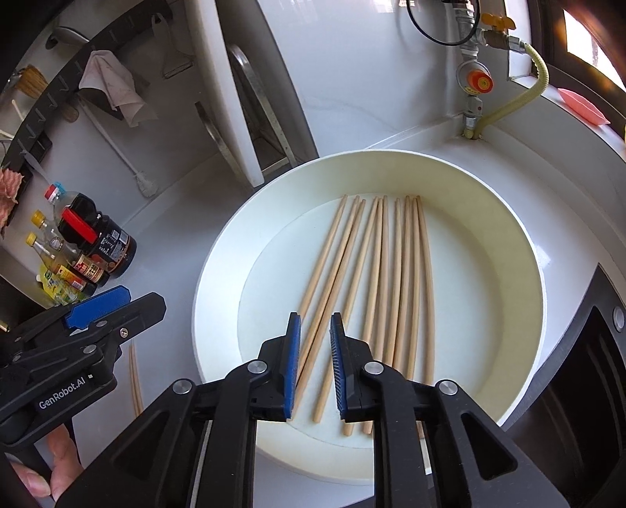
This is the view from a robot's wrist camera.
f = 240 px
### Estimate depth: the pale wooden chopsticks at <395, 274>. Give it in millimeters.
About 209 millimeters.

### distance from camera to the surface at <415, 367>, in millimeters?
About 166 millimeters.

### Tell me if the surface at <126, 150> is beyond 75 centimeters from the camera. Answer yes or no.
No.

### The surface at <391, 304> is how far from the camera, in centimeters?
About 20.0 centimeters.

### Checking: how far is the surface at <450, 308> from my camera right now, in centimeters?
About 18.3 centimeters.

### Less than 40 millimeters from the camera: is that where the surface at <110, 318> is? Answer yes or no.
No.

